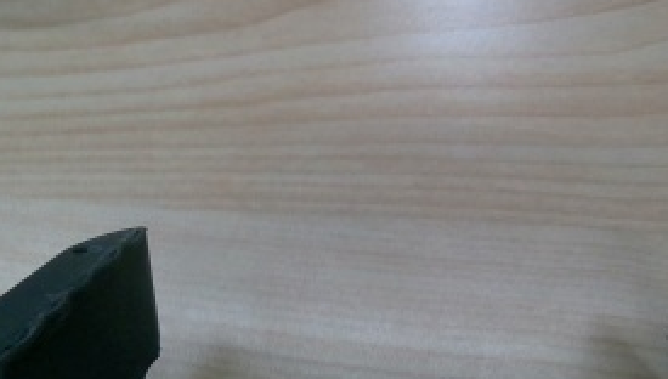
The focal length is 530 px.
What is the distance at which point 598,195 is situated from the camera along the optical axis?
0.118 m

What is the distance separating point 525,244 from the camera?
113 millimetres

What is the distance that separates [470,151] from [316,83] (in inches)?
1.80

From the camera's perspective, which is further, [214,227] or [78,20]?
[78,20]

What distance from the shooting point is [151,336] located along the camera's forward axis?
0.087 m

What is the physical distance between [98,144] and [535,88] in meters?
0.115

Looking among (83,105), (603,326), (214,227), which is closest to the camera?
(603,326)

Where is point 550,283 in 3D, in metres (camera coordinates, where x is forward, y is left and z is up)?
(0.107, -0.045, -0.020)

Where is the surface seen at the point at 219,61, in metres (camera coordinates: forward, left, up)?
(0.153, 0.032, 0.036)

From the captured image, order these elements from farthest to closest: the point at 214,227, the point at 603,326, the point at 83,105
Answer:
1. the point at 83,105
2. the point at 214,227
3. the point at 603,326

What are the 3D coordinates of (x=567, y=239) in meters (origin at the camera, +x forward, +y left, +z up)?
(0.112, -0.051, -0.011)

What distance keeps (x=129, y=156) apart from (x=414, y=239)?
7.5 cm

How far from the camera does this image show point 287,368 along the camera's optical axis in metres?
0.103

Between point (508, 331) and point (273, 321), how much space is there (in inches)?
1.88

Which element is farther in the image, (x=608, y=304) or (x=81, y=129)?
(x=81, y=129)

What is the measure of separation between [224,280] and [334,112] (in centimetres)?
5.2

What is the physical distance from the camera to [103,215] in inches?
5.04

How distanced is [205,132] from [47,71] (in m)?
0.055

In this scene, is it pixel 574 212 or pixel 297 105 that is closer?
pixel 574 212

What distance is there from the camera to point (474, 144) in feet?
0.422

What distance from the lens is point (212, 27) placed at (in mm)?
162

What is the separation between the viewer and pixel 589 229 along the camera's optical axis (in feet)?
0.371

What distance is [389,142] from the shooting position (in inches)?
5.19
